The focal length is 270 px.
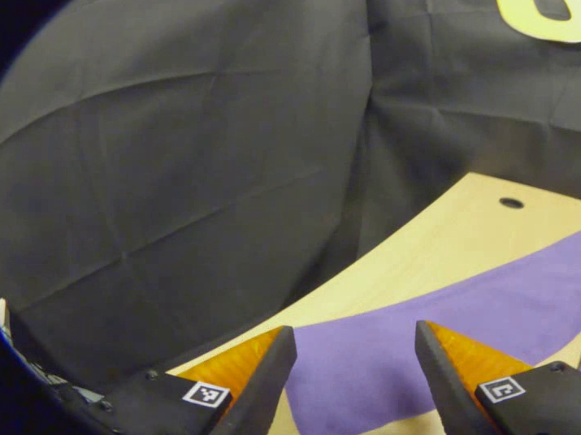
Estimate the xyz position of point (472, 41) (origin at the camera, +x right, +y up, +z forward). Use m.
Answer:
(0.475, 0.586, 0.437)

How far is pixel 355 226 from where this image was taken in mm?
1031

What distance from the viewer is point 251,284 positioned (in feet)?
2.70

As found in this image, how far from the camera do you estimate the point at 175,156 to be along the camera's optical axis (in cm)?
60.1

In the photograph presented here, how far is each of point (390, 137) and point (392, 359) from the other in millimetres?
866

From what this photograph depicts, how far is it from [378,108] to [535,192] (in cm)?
65.2

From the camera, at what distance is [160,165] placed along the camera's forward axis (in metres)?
0.59

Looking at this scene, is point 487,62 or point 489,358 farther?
point 487,62

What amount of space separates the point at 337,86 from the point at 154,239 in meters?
0.78

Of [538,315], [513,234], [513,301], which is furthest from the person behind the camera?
[513,234]

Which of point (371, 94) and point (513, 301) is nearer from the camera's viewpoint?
point (513, 301)

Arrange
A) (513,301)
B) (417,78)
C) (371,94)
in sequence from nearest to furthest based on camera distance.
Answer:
(513,301) < (417,78) < (371,94)

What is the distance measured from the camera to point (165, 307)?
67.0 centimetres

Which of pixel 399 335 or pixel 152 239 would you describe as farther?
pixel 152 239

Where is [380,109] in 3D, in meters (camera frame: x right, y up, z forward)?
(0.313, 0.454, 0.839)

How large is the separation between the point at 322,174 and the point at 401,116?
0.36 m

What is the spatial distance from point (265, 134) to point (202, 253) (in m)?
0.42

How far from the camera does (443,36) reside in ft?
1.66

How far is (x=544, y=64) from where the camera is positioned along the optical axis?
289 millimetres

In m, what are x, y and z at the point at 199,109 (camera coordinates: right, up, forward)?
(-0.251, 0.307, 0.593)

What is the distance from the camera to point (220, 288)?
2.504 ft

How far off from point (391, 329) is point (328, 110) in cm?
78.5

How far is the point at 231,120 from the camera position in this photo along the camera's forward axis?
0.65 meters
